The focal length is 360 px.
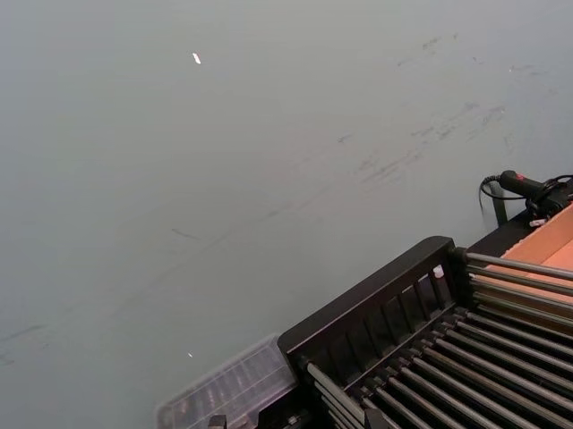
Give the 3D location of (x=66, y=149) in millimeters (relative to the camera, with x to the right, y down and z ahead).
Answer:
(-222, -65, 351)

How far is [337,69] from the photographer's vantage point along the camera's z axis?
41.1cm

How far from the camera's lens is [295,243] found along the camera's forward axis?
47.1cm

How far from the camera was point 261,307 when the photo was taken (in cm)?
48.7

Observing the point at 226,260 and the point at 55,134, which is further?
the point at 226,260

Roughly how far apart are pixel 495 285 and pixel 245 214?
283 millimetres

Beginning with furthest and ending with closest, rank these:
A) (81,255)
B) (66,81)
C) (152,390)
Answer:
(152,390) → (81,255) → (66,81)

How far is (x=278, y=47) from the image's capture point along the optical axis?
374 millimetres

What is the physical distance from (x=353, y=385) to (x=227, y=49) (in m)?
0.376

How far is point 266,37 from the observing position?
366mm

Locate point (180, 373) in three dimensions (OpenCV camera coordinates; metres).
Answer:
(-0.147, 0.214, 0.475)

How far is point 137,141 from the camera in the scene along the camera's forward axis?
0.367 meters

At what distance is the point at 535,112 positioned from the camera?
0.580 metres

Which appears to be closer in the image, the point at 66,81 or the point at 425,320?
the point at 66,81

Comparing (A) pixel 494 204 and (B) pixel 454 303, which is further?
(A) pixel 494 204

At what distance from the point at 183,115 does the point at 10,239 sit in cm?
22.3

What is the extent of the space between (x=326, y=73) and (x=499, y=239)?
381 mm

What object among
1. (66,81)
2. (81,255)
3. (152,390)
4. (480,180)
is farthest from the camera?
(480,180)

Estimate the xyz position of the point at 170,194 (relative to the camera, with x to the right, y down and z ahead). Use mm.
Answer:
(-133, -23, 398)

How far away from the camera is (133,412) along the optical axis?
46.5 cm

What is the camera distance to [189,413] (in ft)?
1.382

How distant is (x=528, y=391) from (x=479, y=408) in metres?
0.041

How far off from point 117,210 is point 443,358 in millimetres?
379
